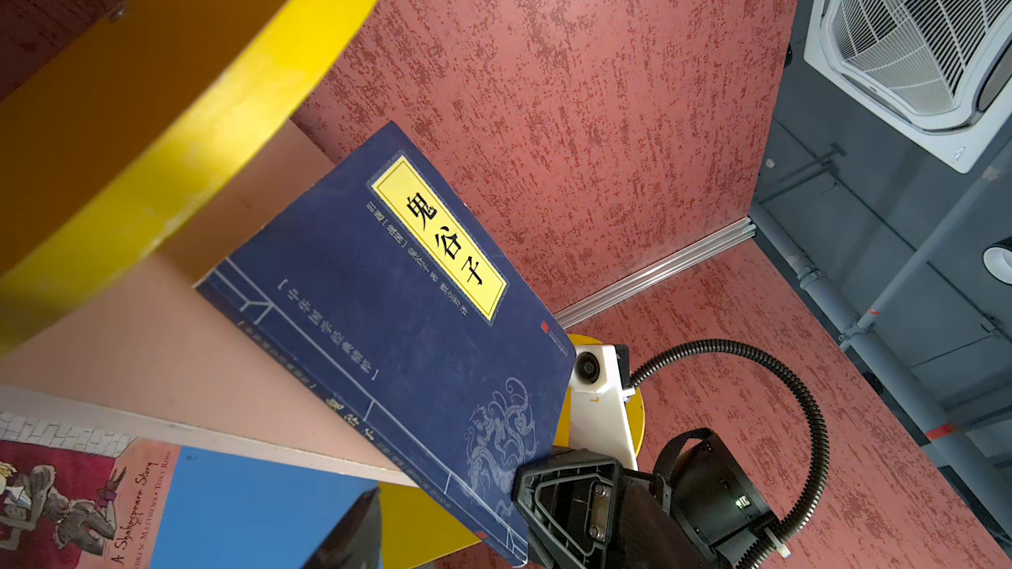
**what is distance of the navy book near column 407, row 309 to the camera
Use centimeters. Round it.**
18cm.

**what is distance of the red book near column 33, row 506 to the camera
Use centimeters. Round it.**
27cm.

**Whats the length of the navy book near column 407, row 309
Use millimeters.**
181mm.

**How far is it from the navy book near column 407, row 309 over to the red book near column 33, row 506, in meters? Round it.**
0.31m.

